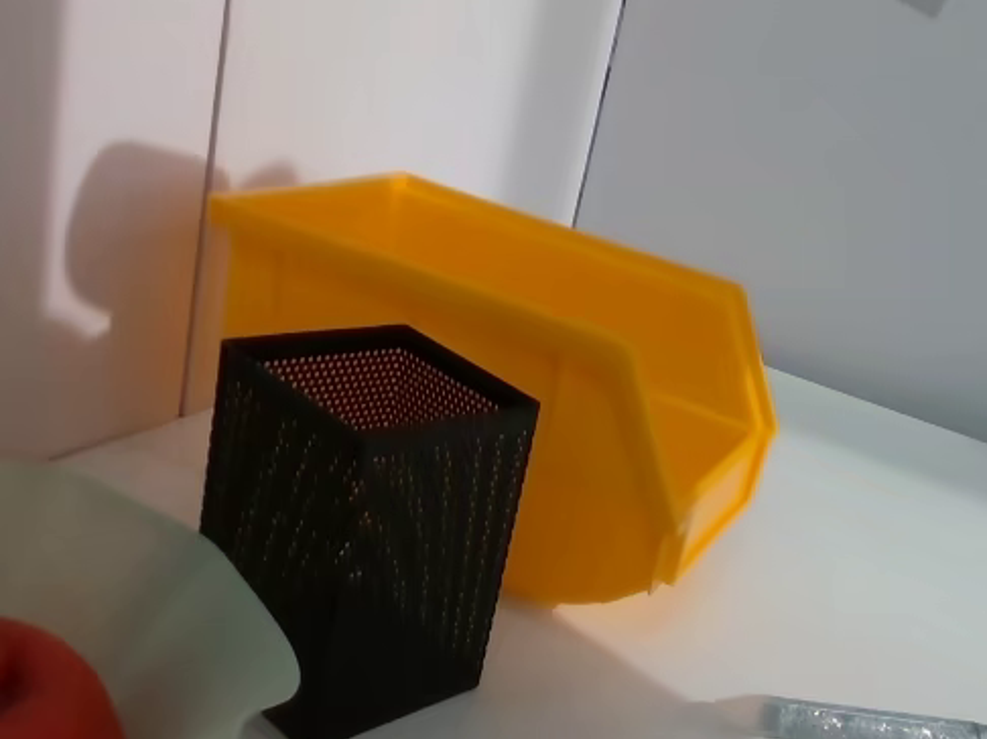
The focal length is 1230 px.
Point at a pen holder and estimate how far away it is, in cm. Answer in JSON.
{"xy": [368, 455], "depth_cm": 34.4}
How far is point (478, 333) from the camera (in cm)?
45.1
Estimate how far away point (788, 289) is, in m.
0.871
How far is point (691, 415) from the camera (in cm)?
56.2
